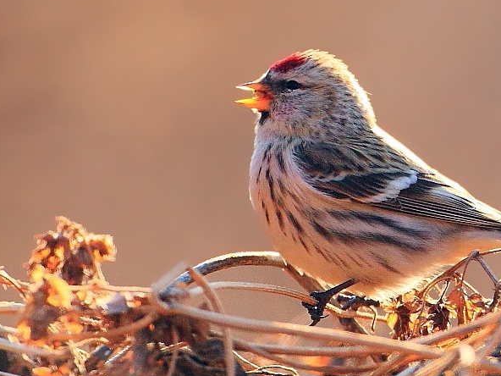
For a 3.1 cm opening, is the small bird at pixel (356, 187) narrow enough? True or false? False.
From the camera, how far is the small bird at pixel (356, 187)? 17.2 in.
